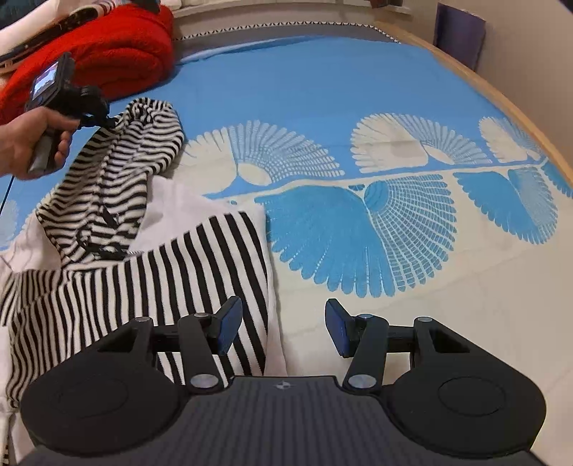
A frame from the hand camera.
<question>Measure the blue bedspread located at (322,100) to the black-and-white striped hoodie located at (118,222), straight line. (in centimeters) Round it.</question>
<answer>40 cm</answer>
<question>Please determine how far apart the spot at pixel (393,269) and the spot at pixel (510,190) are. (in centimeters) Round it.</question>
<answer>30 cm</answer>
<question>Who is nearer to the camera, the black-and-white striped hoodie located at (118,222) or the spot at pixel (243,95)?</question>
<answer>the black-and-white striped hoodie located at (118,222)</answer>
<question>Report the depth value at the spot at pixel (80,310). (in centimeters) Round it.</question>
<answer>23 cm</answer>
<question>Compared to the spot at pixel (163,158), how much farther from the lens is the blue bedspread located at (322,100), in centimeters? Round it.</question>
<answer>11 cm</answer>
